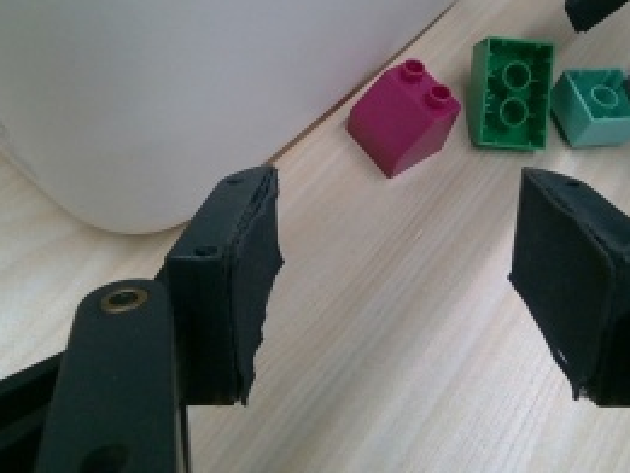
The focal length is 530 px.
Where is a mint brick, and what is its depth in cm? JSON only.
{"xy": [599, 109], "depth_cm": 23.9}
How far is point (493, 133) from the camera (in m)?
0.238
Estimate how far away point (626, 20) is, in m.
0.313
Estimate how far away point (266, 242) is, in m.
0.094
